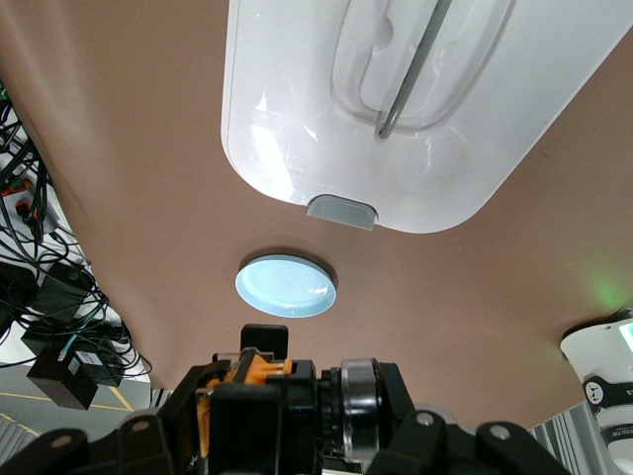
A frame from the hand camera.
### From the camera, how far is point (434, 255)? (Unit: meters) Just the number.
0.617

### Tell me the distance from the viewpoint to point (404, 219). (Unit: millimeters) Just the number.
353

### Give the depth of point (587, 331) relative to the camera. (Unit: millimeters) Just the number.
710

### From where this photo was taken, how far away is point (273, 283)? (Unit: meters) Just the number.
0.708

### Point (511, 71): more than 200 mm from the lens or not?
Yep.

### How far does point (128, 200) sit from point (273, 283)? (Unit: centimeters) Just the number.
28.1

